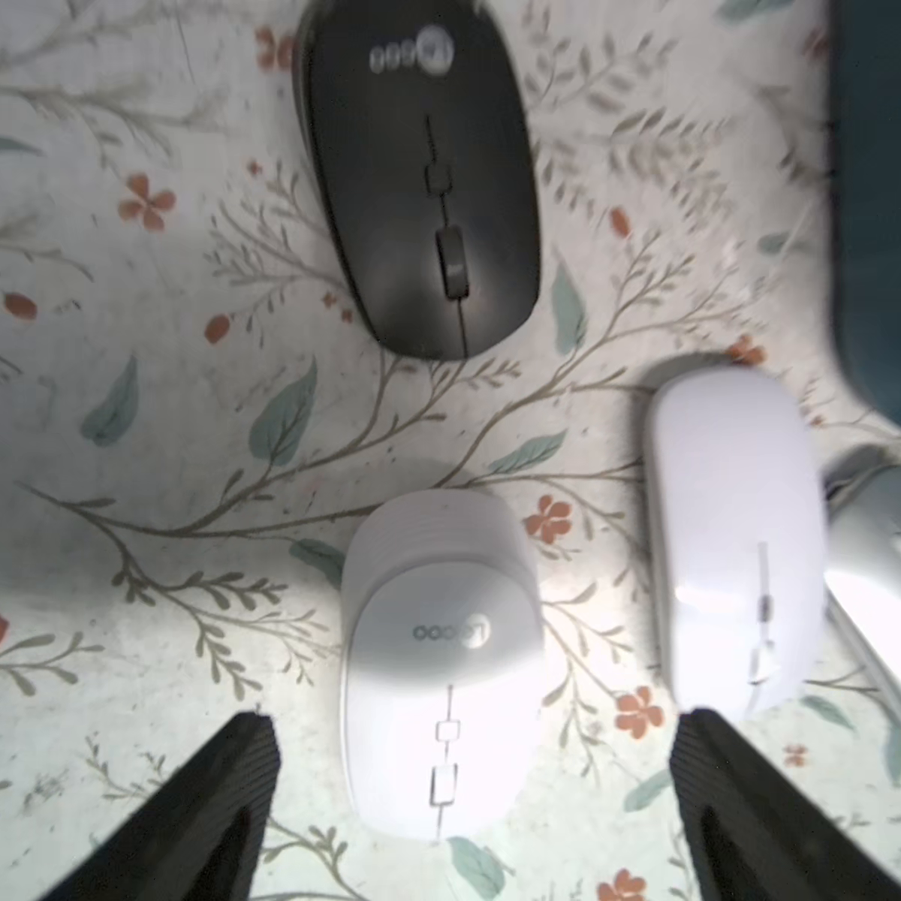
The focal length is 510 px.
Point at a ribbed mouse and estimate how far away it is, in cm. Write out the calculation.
Location: (444, 664)
Endpoints: (342, 664), (547, 666)
Apparent size = sqrt((547 - 342)**2 + (666 - 664)**2) = 205 px
Actual size ~ 5.5 cm
Depth = focal length * actual size / apparent size = 510 * 5.5 / 205 = 13.7 cm
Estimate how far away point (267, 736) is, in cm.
9.4
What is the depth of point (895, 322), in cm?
14.9
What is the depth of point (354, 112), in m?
0.12
